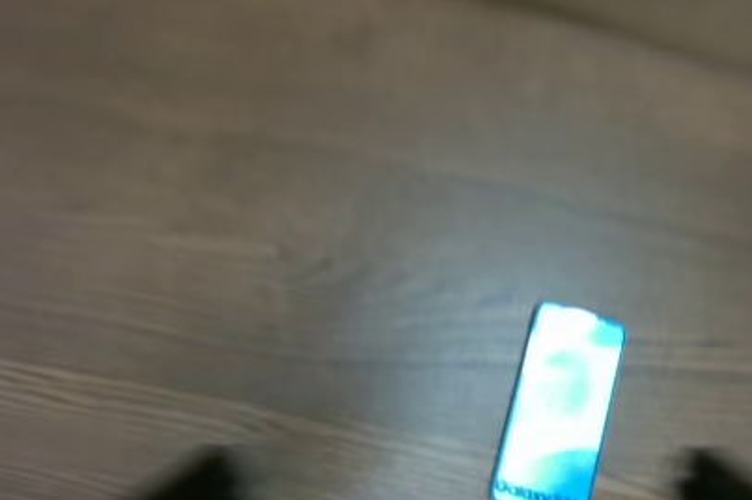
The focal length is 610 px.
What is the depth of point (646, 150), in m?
0.528
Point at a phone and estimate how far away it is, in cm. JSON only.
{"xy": [555, 426], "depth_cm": 46.7}
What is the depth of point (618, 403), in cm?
48.4
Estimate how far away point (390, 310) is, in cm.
47.3
